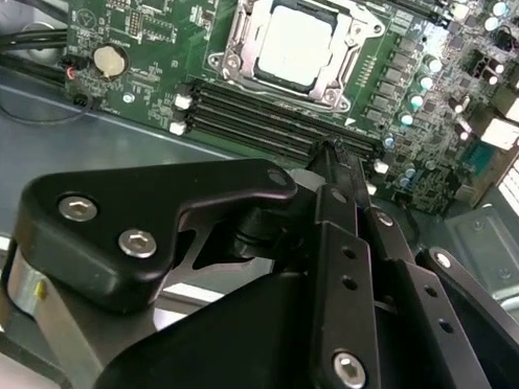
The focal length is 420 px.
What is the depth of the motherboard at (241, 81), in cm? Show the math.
Real size ≈ 31.1 cm
Opposite edges: (68, 81), (509, 81)
Size in the image = 509 - 68 = 441 px
Depth = focal length · real size / size in the image = 420 · 31.1 / 441 = 29.6 cm
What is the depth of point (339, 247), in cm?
9.4
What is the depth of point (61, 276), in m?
0.072
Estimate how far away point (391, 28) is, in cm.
27.3
